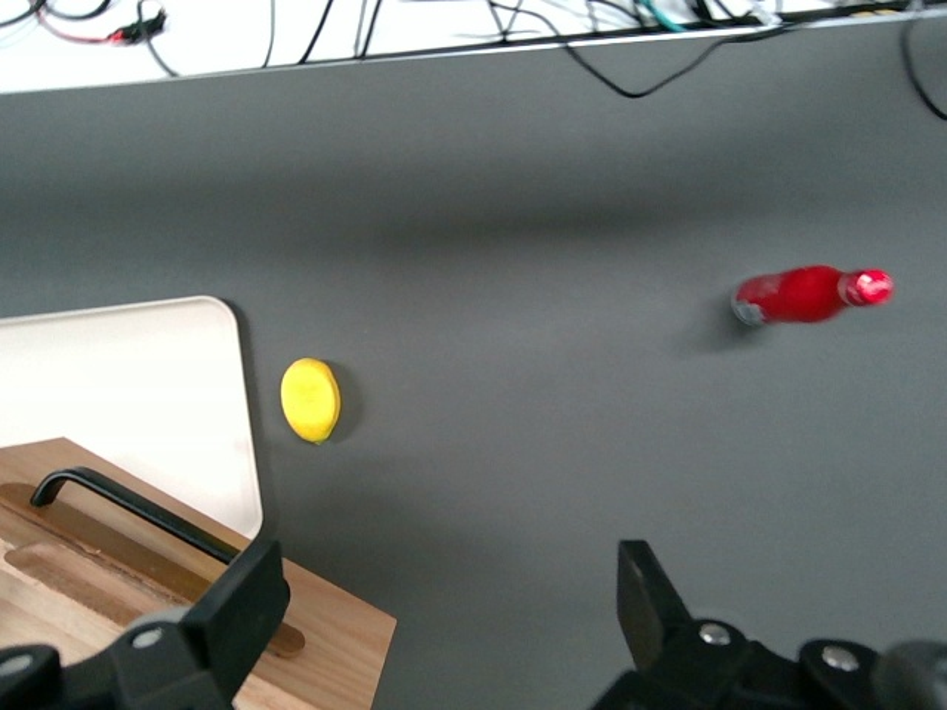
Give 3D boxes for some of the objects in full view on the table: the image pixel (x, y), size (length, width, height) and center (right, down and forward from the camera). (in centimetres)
1. red bottle: [814, 293], [4.7, 4.6, 18.4], [29.7, -5.3, 52.2] cm

